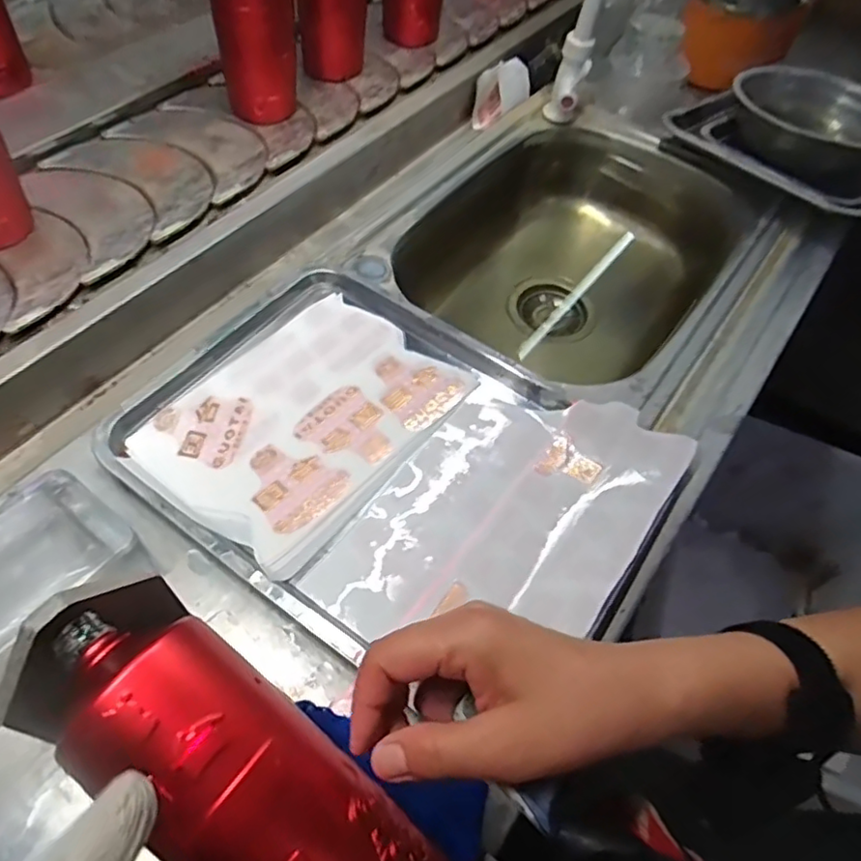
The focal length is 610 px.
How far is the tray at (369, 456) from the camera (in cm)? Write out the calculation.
Edges: (134, 402), (604, 622)
Actual span ≈ 40.7 cm
Span in the image = √((604 - 134)² + (622 - 402)²) = 519 px
Distance from the camera = focal length × actual span / span in the image = 610 × 40.7 / 519 = 47.8 cm
